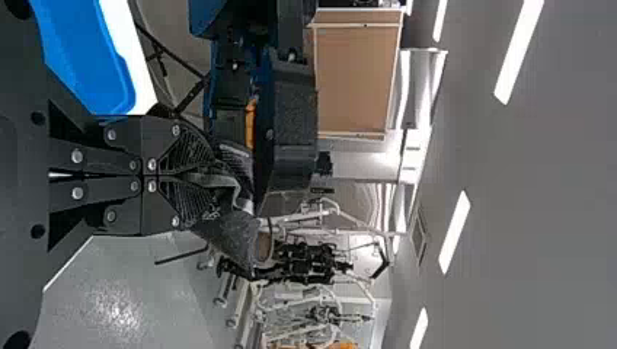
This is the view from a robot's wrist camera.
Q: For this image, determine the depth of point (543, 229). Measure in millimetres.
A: 2470
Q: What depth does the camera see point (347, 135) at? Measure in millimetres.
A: 4035
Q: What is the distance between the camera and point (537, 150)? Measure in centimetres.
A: 254.2
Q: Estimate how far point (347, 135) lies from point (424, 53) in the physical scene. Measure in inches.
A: 58.0
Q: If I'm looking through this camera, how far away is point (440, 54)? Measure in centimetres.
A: 414.3
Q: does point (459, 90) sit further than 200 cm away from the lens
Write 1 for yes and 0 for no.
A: 1
